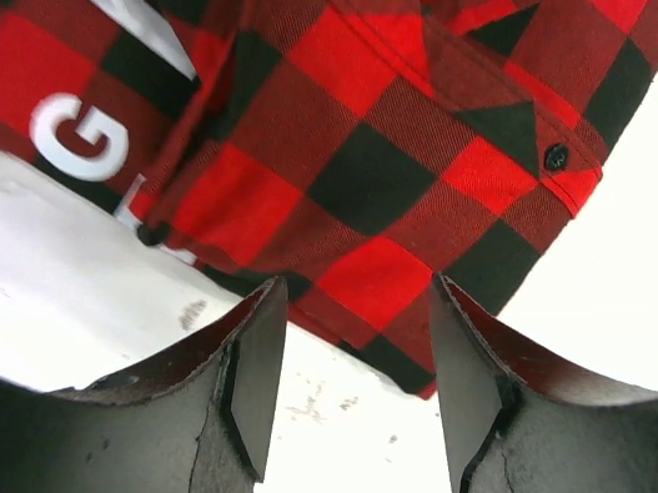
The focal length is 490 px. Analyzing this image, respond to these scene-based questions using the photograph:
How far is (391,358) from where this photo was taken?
0.24 m

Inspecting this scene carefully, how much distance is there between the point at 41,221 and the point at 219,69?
0.10 m

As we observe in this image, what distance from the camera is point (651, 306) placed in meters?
0.28

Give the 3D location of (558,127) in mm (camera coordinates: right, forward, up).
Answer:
(96, 196, 49)

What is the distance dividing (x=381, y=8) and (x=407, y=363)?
0.538 feet

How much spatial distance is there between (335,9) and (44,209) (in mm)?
147

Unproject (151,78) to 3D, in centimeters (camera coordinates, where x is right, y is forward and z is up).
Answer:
(-7.2, 20.0, 6.9)

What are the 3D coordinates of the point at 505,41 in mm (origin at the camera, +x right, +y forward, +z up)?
(75, 200, 87)

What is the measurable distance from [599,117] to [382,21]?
10.6cm

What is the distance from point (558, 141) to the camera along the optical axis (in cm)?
19.8

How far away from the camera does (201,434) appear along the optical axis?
0.07 meters

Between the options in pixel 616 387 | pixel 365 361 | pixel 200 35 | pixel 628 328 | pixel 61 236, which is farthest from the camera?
pixel 628 328

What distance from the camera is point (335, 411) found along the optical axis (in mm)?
253

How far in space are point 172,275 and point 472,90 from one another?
0.501 feet

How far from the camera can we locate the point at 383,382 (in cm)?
25.7

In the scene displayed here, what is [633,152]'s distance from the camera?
0.27 meters

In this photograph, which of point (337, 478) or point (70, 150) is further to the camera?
point (337, 478)

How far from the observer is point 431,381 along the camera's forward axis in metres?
0.25

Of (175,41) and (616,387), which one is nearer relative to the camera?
(616,387)

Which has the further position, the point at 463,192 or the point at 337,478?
the point at 337,478

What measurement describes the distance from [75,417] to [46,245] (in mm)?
197

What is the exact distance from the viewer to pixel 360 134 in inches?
7.66

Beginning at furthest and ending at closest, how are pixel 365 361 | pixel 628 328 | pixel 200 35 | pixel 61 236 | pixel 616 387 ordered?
pixel 628 328 > pixel 365 361 > pixel 61 236 > pixel 200 35 > pixel 616 387
